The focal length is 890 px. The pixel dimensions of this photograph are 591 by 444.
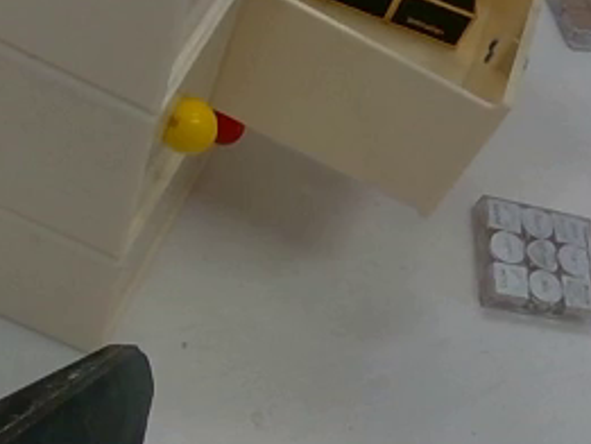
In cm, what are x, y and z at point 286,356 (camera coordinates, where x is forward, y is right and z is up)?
(40.7, -0.3, -6.2)

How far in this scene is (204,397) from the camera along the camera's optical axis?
386mm

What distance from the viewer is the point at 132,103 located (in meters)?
0.254

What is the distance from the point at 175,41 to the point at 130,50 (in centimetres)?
1.3

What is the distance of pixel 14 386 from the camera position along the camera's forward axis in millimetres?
367

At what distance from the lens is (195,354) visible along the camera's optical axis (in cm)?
39.6

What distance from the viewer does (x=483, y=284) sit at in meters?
0.455

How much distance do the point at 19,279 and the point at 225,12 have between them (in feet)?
0.455

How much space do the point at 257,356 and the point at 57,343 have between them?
84 mm

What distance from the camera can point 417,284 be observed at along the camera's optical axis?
1.471 ft

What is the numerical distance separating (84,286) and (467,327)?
195mm

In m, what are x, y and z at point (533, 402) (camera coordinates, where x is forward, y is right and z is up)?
(0.429, 0.119, -0.090)

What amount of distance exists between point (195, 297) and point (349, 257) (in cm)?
8.2

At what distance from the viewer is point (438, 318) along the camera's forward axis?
0.440 meters

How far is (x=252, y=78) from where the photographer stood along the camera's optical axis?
13.38 inches

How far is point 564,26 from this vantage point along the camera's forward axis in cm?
59.3

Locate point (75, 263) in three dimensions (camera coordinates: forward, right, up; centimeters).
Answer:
(33.1, -7.7, -1.6)
